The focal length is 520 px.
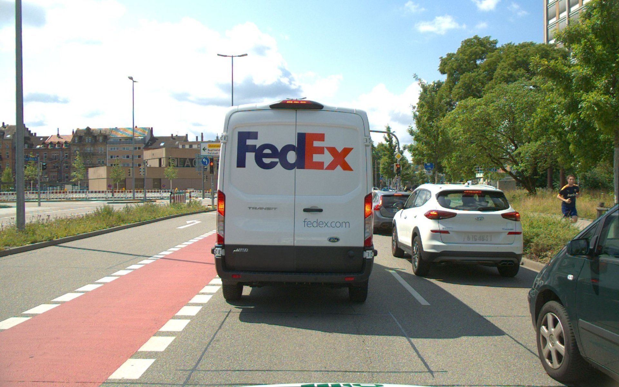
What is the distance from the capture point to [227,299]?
7.17m

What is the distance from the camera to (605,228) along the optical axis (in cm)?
388

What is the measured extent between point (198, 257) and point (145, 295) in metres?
4.18

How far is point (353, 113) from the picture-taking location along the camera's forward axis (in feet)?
21.0

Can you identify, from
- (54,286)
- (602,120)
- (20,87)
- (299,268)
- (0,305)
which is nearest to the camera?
(299,268)

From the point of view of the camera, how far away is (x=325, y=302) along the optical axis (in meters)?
6.87

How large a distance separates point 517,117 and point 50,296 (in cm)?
3511

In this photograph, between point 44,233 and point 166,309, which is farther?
point 44,233

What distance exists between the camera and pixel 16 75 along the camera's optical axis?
13.6m

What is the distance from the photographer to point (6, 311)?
6.33 meters

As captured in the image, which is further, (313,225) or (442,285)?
(442,285)

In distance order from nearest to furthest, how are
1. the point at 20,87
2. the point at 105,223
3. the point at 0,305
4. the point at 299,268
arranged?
the point at 299,268
the point at 0,305
the point at 20,87
the point at 105,223

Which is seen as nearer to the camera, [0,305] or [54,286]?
[0,305]

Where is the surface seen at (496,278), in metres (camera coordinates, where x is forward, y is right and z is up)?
(9.02, 3.16, -1.45)

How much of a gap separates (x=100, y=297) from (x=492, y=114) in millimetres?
34462

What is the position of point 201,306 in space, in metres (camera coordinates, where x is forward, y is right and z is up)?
(6.66, -1.45, -1.41)

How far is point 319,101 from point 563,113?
5.66 m

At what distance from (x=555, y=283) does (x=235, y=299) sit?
4.15 m

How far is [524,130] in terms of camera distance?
2137 centimetres

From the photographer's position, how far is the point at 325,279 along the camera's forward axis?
6073mm

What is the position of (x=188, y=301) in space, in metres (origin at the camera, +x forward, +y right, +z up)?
(7.04, -1.70, -1.43)

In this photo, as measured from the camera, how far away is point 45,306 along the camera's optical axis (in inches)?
259

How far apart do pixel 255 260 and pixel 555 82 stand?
6668 millimetres
